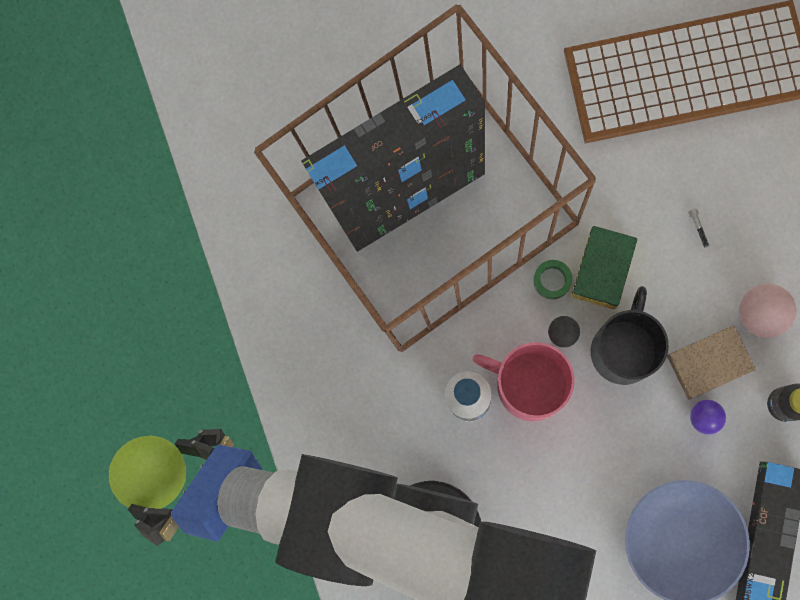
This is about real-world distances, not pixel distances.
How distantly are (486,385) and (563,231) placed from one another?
25.7 cm

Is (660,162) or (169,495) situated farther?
(660,162)

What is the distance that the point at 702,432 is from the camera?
4.258 ft

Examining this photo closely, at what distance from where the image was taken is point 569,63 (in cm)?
139.4

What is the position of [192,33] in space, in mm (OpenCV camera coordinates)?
(-284, -364, 1457)

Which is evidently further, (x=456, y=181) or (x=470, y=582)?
(x=456, y=181)

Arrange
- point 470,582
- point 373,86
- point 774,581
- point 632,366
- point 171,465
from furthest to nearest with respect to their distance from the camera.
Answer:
point 373,86
point 632,366
point 774,581
point 171,465
point 470,582

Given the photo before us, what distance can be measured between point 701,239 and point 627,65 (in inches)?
9.67

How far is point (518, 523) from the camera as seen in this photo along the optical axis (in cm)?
132.5

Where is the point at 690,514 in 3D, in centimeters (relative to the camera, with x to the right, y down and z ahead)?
(35.6, 26.3, 130.7)

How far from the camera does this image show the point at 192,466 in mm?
2166

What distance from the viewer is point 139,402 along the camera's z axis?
2.19 meters

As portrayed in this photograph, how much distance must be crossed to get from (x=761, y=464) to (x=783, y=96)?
468 mm

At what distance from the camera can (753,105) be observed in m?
1.37

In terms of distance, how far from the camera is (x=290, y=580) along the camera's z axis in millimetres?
2116

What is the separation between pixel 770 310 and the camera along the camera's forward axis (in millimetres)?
1274

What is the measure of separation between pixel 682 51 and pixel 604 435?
19.91 inches
